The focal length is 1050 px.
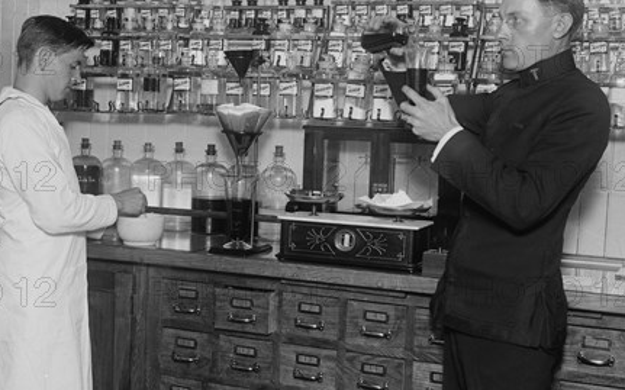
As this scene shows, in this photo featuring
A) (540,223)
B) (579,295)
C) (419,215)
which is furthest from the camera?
(419,215)

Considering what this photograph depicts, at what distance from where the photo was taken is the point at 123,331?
4.29 metres

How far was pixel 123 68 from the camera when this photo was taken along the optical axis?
505cm

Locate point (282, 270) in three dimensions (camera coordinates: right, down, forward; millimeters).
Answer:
(-117, 290, 4037)

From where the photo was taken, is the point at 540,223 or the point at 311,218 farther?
the point at 311,218

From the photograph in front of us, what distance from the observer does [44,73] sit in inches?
134

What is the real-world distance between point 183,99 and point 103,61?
48cm

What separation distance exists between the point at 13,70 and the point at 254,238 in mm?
1874

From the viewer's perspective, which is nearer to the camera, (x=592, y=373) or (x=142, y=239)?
(x=592, y=373)

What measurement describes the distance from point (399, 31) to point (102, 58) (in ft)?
6.23

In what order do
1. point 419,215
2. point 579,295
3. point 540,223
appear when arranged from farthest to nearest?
point 419,215, point 579,295, point 540,223

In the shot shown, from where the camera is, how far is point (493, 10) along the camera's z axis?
456 cm

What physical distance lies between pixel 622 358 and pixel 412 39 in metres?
1.60

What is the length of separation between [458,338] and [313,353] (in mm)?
953

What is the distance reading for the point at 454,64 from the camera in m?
4.45

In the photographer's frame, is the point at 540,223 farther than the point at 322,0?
No

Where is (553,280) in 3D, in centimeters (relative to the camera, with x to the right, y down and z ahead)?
(71, 25, 311)

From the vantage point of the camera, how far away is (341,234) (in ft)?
13.2

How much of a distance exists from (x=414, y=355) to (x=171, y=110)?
182cm

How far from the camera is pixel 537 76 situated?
10.4 feet

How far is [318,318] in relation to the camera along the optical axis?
4004 mm

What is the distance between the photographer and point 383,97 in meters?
4.63

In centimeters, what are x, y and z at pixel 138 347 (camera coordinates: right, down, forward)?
(-71, 62, 427)
